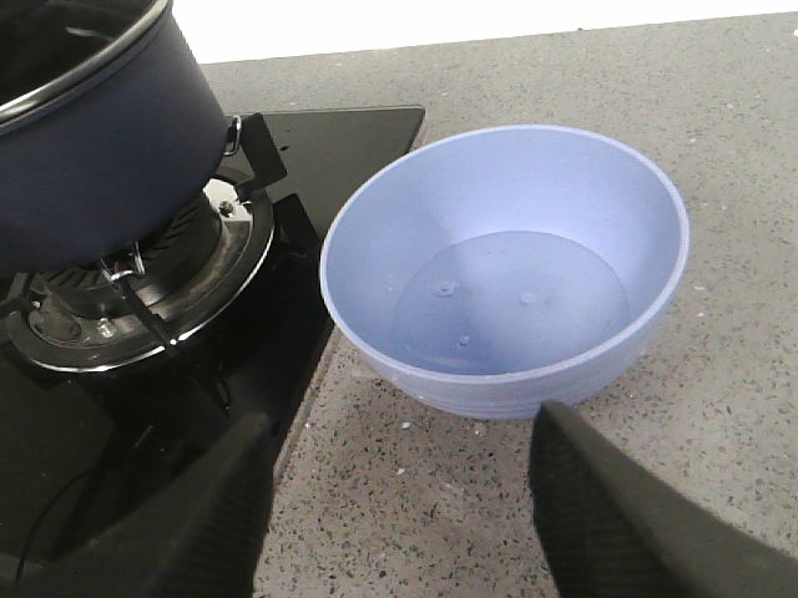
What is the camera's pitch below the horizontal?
Approx. 47°.
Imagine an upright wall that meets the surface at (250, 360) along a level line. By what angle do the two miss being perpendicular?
Approx. 0°.
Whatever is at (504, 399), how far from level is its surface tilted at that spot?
Approx. 80°.
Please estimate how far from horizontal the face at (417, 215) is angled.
Approx. 74°.
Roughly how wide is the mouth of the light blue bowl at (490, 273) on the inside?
Approx. 14.2 cm.
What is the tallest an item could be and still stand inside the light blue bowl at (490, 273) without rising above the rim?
Approx. 6.4 cm.
